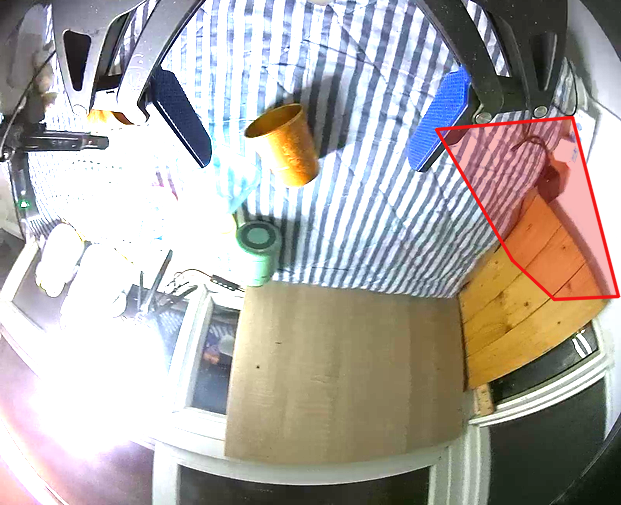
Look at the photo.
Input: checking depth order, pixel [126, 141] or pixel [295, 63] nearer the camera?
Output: pixel [295, 63]
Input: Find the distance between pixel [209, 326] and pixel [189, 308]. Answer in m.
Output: approx. 0.070 metres
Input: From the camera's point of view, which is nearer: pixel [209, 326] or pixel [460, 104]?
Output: pixel [460, 104]
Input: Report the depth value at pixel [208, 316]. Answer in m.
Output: approx. 0.564 metres
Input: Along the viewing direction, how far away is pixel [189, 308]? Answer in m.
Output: approx. 0.541 metres
